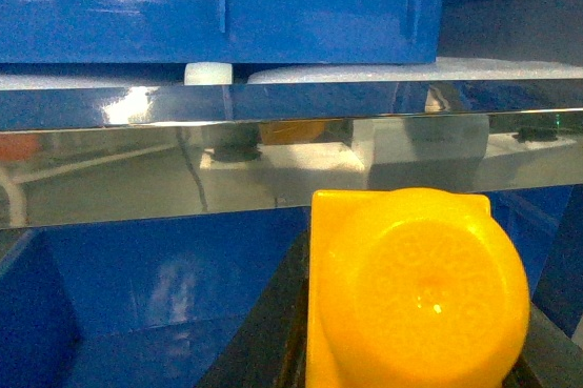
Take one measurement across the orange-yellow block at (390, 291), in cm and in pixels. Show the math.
True size ≈ 3.4 cm
Opposite edges: (309, 291), (527, 291)
Apparent size = 527 - 309 = 218 px
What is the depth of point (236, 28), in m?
0.211
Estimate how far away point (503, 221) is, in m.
0.650
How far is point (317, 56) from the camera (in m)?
0.226
